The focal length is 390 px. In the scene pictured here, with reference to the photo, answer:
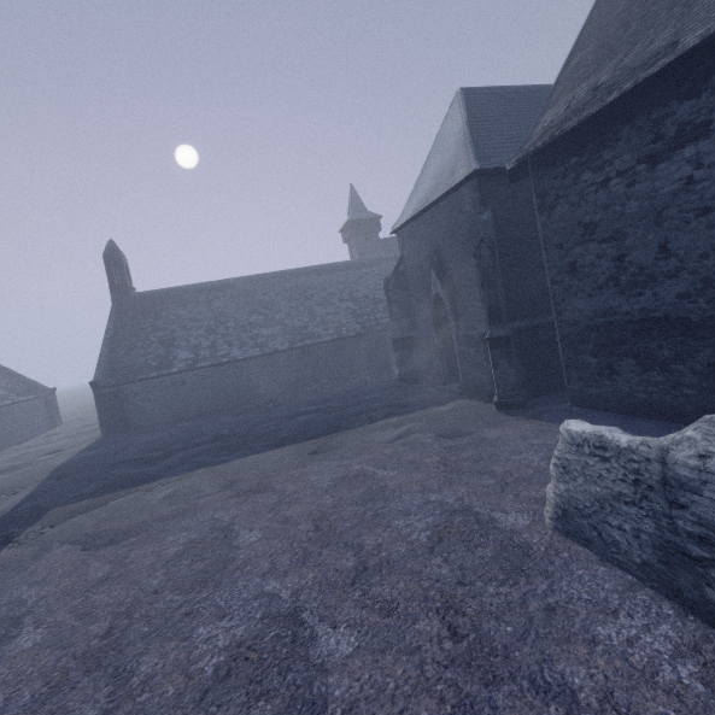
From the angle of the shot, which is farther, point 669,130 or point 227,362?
point 227,362

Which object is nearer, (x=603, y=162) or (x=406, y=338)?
(x=603, y=162)

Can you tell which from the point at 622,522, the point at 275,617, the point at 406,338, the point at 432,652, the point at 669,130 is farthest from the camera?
the point at 406,338

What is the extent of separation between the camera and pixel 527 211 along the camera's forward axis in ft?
43.2

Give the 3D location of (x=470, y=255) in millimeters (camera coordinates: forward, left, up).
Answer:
(13573, -3956, 3618)

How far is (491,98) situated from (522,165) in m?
6.29

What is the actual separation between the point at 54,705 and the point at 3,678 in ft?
4.13

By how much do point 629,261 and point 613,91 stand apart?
3523mm

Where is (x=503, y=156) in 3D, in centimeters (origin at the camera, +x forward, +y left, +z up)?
(1321, -498, 693)

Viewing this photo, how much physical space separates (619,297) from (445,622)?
8.34m

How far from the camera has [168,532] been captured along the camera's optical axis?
26.8 ft

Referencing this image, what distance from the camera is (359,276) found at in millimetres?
31719

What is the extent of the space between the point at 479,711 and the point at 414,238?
16160 mm

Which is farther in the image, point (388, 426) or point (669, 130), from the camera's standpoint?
point (388, 426)

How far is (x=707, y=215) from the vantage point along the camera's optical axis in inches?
288

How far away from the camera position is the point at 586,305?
10187mm

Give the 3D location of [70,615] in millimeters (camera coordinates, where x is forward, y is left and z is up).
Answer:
(5920, 4428, -3964)

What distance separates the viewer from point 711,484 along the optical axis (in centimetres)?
356

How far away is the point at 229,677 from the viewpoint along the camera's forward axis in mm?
4308

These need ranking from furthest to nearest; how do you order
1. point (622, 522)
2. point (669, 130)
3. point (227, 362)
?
point (227, 362), point (669, 130), point (622, 522)

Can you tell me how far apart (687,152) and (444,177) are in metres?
8.50

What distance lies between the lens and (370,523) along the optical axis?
698 centimetres

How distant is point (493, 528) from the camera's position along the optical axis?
20.2 ft
